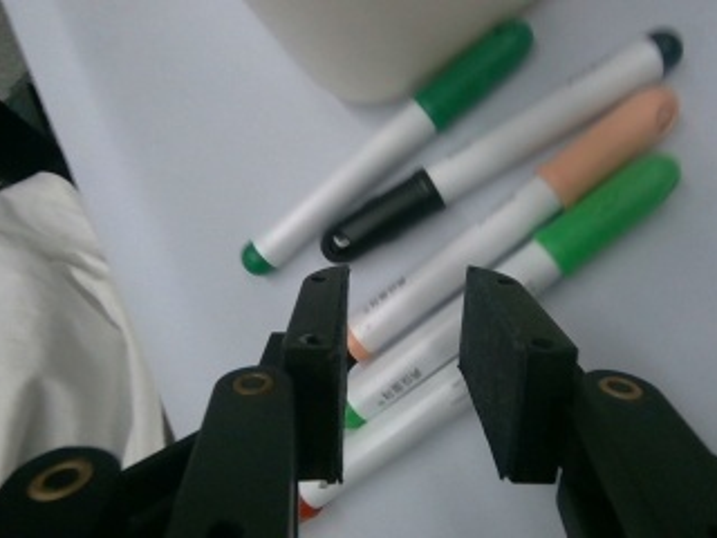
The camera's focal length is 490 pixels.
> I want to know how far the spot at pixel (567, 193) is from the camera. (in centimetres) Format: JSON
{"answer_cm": 15.6}
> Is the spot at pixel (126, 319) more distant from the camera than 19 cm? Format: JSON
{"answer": true}
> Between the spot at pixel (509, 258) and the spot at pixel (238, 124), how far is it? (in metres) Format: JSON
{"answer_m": 0.134}
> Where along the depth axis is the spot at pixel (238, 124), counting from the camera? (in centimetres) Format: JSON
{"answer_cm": 21.9}
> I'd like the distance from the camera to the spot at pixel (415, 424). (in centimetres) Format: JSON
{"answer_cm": 15.9}
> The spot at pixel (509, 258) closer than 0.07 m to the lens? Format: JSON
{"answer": false}
